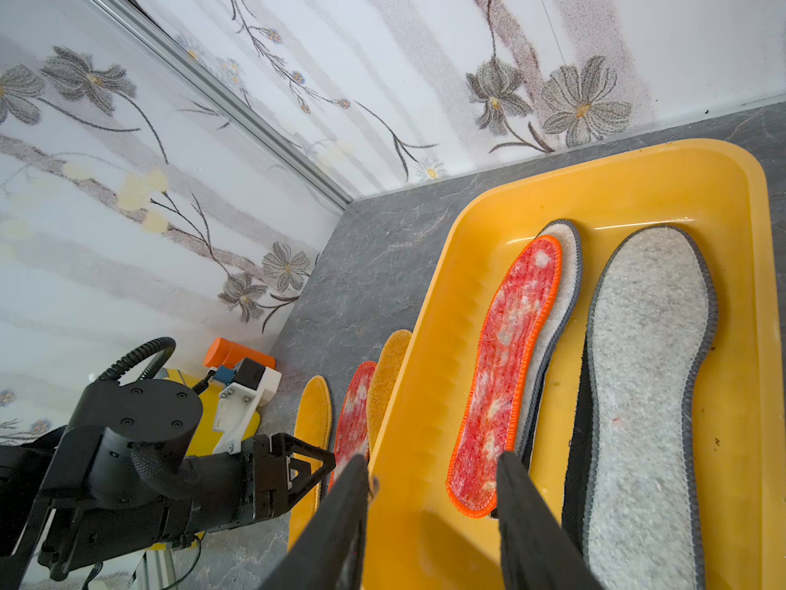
Would the centre of the photo get closer to the grey-white felt insole at <653, 312> if the grey-white felt insole at <653, 312> were nudged slightly rightward? Return JSON. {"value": "no"}
To get the grey-white felt insole at <653, 312> out of the picture by the shortest sideways route, do I slide it left or right? Return JSON. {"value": "right"}
